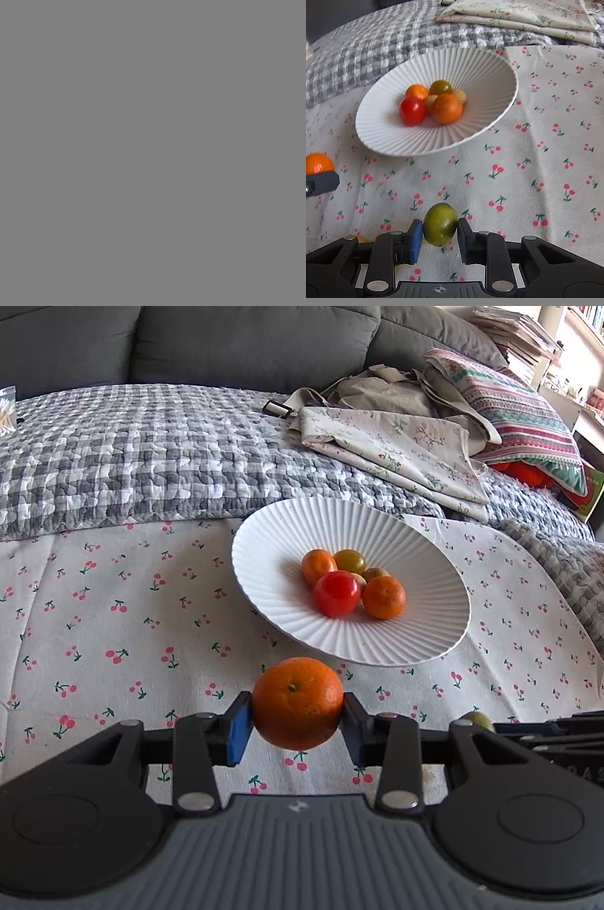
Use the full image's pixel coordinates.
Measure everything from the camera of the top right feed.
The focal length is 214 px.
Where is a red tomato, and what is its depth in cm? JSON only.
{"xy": [412, 110], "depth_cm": 24.8}
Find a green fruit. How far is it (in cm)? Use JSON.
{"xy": [440, 224], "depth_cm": 13.1}
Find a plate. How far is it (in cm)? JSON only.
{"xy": [469, 69], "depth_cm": 28.2}
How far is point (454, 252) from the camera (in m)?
0.18
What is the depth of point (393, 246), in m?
0.08
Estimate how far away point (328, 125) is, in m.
0.35
